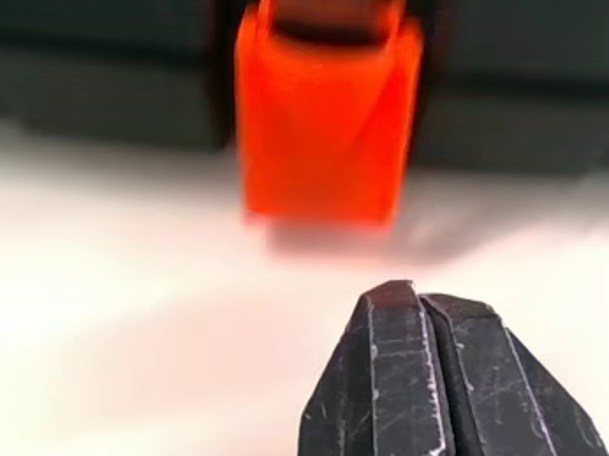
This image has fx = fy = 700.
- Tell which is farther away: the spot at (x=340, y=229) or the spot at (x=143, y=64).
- The spot at (x=340, y=229), by depth.
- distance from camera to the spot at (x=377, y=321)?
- I'd estimate 0.079 m.
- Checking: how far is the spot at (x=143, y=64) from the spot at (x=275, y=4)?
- Looks like 0.027 m.
